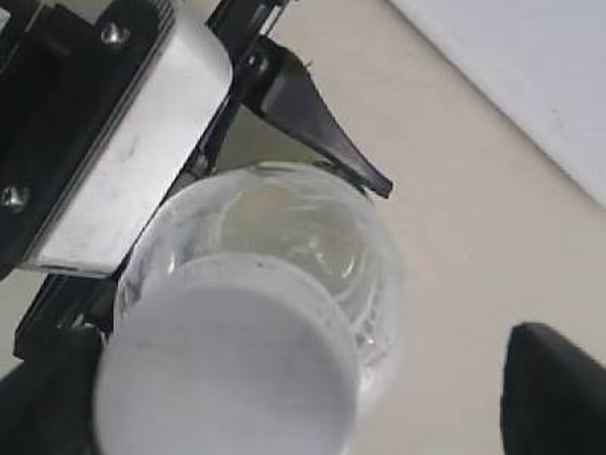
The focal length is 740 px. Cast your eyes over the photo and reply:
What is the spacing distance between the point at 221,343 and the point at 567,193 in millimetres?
262

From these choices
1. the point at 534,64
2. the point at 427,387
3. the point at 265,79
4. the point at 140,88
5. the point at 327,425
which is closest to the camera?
the point at 327,425

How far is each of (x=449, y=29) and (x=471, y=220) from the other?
0.086 m

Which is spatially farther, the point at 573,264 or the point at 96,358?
the point at 573,264

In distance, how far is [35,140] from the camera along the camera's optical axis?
18.2cm

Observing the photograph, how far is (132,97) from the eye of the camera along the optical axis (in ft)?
0.563

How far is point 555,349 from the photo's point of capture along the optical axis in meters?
0.107

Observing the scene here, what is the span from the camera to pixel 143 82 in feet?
0.563

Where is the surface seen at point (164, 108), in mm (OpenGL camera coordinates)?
(-33, 28, -177)

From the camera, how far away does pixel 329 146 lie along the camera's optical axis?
26.8 cm

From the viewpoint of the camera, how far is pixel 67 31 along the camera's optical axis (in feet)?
0.717

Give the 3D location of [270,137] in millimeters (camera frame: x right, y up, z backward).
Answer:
(-15, 40, -331)

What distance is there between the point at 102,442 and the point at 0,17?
159mm

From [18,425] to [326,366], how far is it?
40 mm

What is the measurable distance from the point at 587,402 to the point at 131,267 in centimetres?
13.0

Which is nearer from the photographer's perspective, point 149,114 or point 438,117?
point 149,114

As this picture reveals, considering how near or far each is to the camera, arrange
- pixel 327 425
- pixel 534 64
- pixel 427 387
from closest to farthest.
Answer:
1. pixel 327 425
2. pixel 534 64
3. pixel 427 387

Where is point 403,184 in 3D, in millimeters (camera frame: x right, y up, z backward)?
(46, 20, -338)

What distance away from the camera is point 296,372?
0.106 m

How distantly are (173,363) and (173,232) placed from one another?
0.312 ft

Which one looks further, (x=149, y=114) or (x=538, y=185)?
(x=538, y=185)

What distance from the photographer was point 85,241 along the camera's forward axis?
0.181m

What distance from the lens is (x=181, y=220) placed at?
0.201 m
